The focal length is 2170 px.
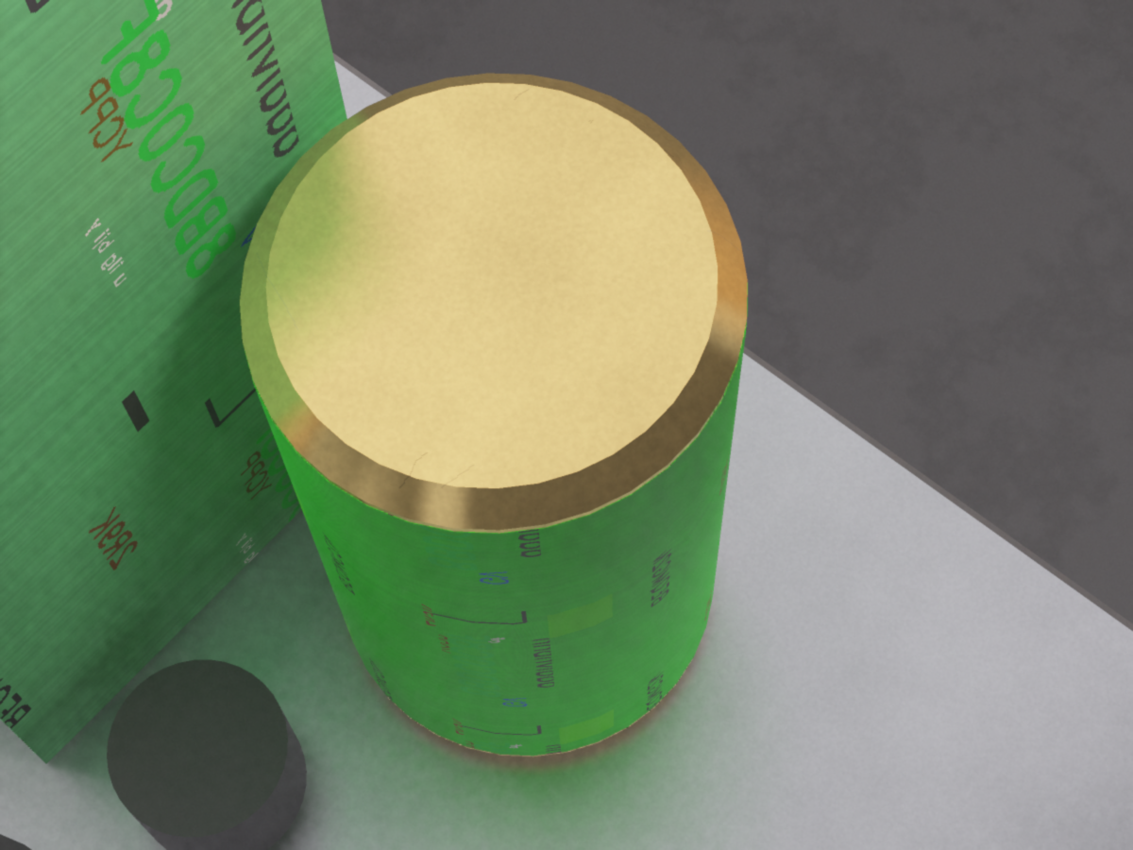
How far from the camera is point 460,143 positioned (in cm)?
28.5

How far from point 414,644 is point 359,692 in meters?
0.062

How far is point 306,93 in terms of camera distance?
0.970 feet

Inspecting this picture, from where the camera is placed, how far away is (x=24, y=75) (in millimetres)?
242

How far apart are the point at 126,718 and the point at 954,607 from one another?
0.478ft

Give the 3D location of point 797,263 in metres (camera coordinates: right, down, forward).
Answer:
(0.121, -0.085, 1.132)

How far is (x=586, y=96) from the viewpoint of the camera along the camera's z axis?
289 mm

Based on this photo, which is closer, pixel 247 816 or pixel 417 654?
pixel 417 654

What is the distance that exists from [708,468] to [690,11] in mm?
931

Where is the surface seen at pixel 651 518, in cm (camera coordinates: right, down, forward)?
(1.1, 1.2, 28.5)

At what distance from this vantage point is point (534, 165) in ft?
0.931

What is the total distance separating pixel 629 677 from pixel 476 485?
0.292 ft

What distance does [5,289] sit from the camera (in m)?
0.268

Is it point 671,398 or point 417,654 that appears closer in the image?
point 671,398

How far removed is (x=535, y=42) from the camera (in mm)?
1188

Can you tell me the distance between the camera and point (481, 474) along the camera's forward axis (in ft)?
0.876

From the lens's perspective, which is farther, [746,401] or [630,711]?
[746,401]
